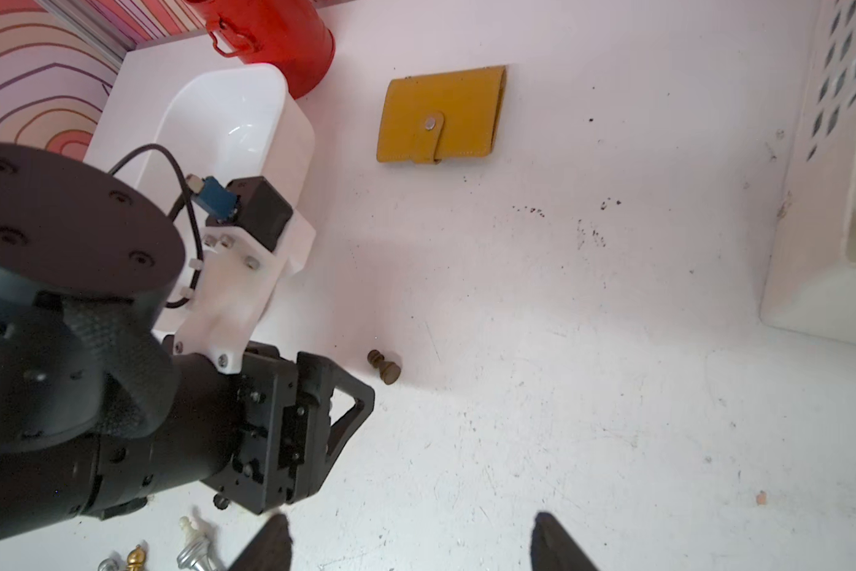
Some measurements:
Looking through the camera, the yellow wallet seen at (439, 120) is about 34cm away.
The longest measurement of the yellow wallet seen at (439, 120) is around 11cm.
